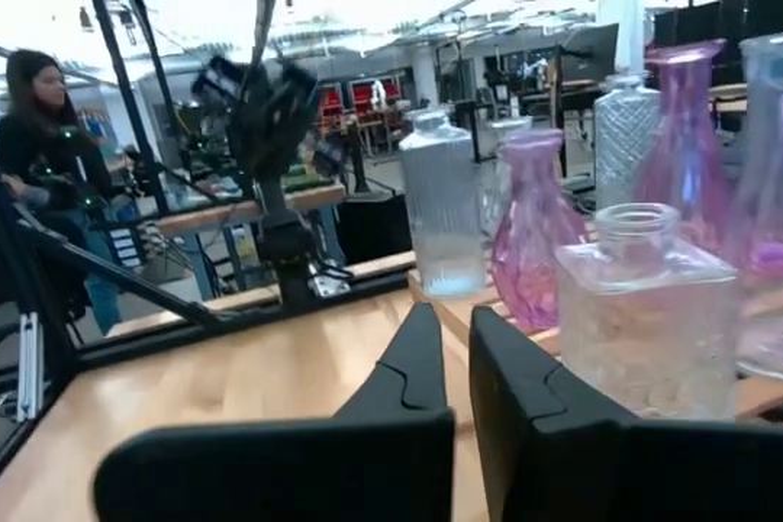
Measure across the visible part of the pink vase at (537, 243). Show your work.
True size ≈ 11.7 cm
Endpoints: (532, 327), (545, 130)
Apparent size = √((545 − 532)² + (327 − 130)²) = 197 px
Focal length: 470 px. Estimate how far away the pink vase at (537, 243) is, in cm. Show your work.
Distance = focal length × true size / apparent size = 470 × 11.7 / 197 = 27.9 cm
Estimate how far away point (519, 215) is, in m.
0.278
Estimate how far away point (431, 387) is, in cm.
7.0
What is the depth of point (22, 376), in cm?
63.0
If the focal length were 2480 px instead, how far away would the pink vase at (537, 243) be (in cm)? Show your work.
Distance = focal length × true size / apparent size = 2480 × 11.7 / 197 = 147.3 cm
